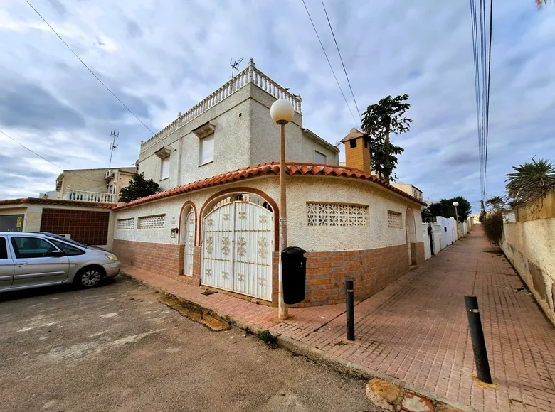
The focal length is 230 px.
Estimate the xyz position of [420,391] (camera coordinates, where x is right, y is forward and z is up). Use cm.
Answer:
(152, 242, -198)

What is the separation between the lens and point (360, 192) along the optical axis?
5.73m

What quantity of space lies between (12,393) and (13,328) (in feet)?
8.89

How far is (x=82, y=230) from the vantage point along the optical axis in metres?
12.7

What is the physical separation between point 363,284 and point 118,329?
17.1 ft

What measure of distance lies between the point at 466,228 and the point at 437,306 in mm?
40596

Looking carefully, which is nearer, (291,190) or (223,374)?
(223,374)

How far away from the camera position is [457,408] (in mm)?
2193

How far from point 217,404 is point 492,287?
8.21 meters

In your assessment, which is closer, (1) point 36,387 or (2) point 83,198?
(1) point 36,387

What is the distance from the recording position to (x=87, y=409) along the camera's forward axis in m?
2.32

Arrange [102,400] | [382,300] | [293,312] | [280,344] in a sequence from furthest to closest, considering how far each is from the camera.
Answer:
[382,300]
[293,312]
[280,344]
[102,400]

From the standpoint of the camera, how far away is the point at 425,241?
1245cm

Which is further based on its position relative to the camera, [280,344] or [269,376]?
[280,344]

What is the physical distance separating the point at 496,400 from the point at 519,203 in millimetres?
5087

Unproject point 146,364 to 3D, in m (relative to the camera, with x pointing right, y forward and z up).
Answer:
(-1.79, 3.13, -2.17)

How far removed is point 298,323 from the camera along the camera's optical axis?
413cm

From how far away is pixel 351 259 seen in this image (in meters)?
5.32

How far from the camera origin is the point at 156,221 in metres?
9.31

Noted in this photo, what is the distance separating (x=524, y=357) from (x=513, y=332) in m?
1.00

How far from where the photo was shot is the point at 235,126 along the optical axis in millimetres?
9430

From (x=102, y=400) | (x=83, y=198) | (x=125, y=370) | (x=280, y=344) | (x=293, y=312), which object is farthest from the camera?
(x=83, y=198)

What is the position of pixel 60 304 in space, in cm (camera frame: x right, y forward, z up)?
(-543, 572, -247)
